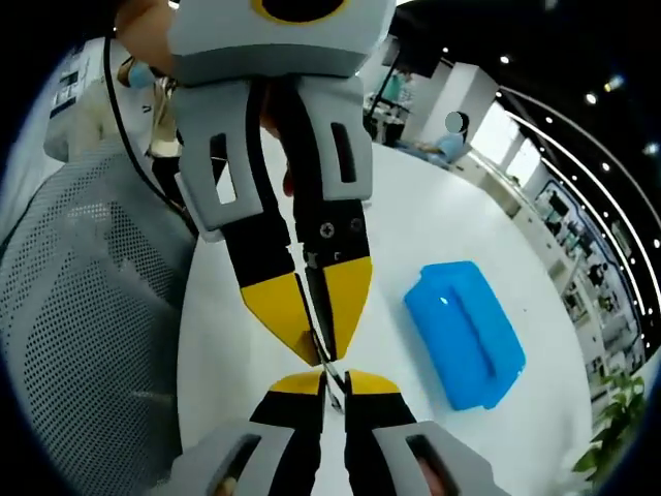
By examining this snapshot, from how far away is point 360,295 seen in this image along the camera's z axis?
8.7cm

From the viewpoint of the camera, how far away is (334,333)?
3.40 inches

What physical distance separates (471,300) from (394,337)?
14.2cm

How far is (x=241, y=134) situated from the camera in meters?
0.059

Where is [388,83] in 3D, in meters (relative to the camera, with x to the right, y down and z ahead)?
(0.430, -1.400, 1.225)

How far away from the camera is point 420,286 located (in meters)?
0.221

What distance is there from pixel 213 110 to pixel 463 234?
20.08 inches

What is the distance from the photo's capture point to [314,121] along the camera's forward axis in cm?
6.7

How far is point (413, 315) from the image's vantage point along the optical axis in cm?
23.3

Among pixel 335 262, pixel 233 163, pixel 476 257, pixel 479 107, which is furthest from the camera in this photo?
pixel 479 107

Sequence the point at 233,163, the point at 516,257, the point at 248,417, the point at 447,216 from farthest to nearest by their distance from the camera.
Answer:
the point at 516,257 → the point at 447,216 → the point at 248,417 → the point at 233,163

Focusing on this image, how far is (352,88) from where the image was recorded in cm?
6.9

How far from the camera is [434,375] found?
19.5cm

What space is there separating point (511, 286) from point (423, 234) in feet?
0.882

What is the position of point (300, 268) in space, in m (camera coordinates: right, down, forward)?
(-0.036, 0.005, 0.233)

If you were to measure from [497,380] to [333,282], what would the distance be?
267mm

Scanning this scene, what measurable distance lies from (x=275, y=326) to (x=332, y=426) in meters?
0.127

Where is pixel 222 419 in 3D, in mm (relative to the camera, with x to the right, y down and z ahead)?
(-83, 117, 117)

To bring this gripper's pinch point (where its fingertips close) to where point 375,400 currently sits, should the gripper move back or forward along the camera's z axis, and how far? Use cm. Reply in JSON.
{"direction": "back", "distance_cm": 5.6}

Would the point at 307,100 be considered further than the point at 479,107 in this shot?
No

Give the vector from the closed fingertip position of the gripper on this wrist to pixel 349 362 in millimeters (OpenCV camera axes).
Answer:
(11, 27, 57)

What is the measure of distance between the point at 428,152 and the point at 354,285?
2.274 meters

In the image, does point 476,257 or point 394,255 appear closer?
point 394,255

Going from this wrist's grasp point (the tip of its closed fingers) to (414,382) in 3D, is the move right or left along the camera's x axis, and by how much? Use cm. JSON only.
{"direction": "right", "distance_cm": 7.7}

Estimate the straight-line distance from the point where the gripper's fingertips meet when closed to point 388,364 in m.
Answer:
0.090

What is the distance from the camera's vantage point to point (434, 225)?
0.404 metres

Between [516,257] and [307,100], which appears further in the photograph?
[516,257]
